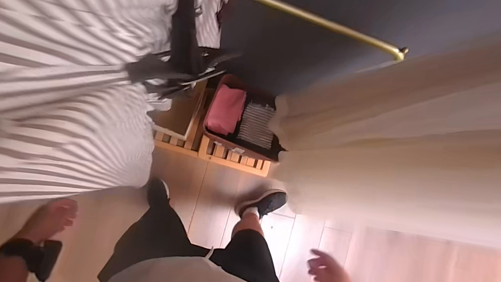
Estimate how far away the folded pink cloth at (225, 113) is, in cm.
114.4
